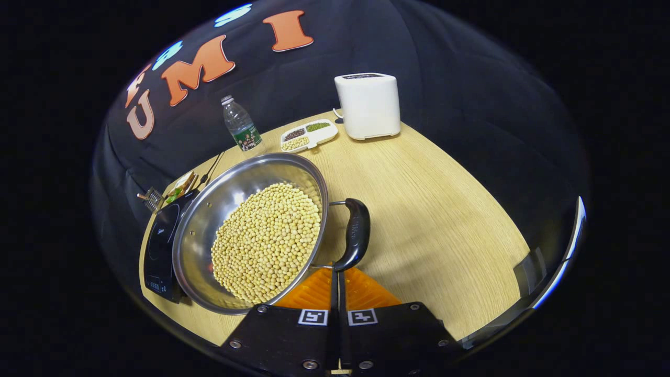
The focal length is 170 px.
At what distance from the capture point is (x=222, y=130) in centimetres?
57.8

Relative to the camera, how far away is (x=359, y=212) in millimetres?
145

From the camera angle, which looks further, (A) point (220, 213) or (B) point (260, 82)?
(B) point (260, 82)

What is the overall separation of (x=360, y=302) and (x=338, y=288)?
0.072 ft

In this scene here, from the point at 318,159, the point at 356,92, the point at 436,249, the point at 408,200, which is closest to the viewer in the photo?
the point at 436,249

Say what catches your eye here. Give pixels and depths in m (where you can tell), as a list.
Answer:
- wood-grain counter (445, 220): 0.178 m
- pot (251, 230): 0.234 m
- glassy black cooktop (157, 246)

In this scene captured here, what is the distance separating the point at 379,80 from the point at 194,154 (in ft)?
2.844

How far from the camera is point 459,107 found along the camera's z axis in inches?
18.05

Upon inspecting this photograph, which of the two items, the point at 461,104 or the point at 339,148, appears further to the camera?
the point at 461,104

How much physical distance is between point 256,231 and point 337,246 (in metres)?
0.131

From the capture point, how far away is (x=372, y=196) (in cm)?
23.8

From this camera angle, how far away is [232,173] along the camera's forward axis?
0.267m

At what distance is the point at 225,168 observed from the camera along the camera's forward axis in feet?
1.514

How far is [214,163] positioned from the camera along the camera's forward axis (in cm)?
51.7

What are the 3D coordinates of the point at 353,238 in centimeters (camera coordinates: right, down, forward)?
(1.4, 4.2, 13.0)

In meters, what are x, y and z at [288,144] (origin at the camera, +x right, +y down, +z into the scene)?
(-0.116, -0.137, 0.388)

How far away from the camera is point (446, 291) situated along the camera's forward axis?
0.116 meters

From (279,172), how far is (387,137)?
0.246 metres
